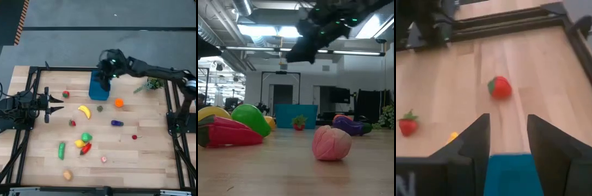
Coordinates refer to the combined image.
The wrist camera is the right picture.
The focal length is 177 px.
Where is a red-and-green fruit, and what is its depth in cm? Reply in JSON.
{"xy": [500, 86], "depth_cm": 34.5}
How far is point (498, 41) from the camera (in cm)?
47.5
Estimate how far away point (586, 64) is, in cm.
37.0
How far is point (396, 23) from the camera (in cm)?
26.2
